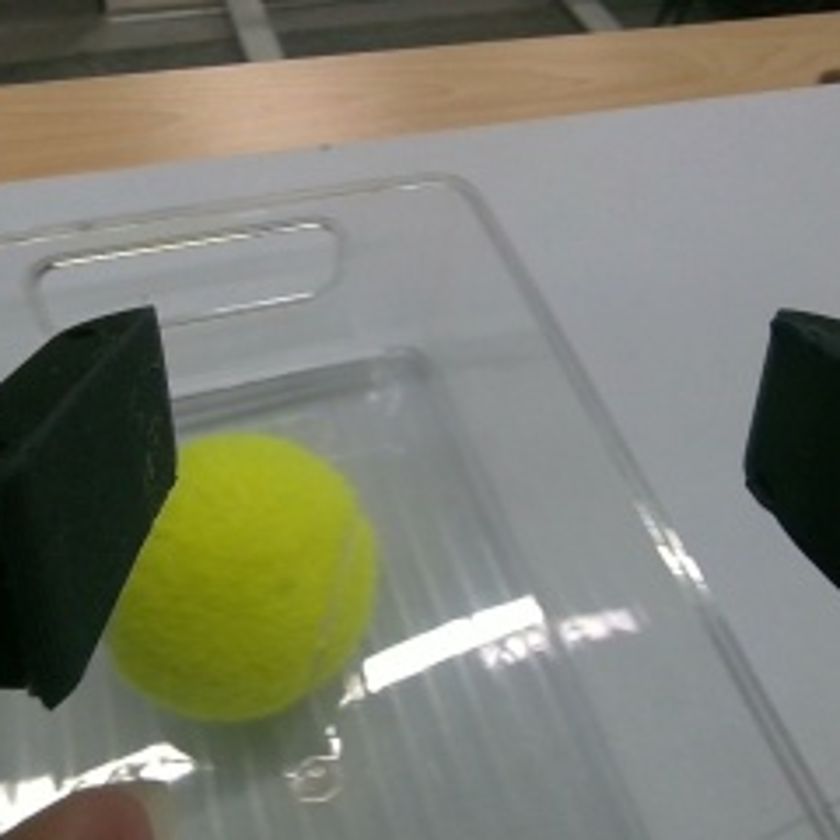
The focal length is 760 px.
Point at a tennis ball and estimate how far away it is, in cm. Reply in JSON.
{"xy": [246, 600], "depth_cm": 15.9}
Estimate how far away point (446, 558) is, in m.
0.230
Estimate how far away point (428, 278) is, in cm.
24.9
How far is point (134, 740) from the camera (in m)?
0.191
